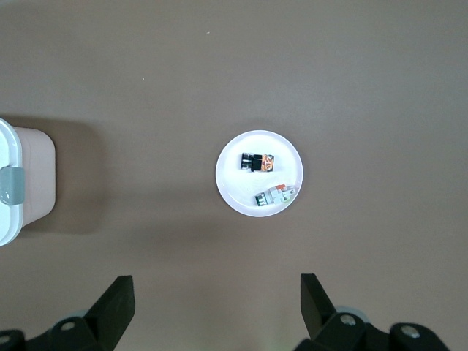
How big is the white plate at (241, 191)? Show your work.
Real size ≈ 18.7 cm
Edge pixels: (215, 173), (303, 173)
Apparent size = 303 − 215 = 88 px
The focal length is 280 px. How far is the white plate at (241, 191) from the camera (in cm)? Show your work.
Distance from the camera = focal length × real size ÷ apparent size = 280 × 18.7 ÷ 88 = 59.5 cm
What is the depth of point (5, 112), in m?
0.62
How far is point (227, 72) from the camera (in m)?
0.59
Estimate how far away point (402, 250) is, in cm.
62.7
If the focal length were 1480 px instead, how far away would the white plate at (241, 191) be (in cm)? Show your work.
Distance from the camera = focal length × real size ÷ apparent size = 1480 × 18.7 ÷ 88 = 314.5 cm
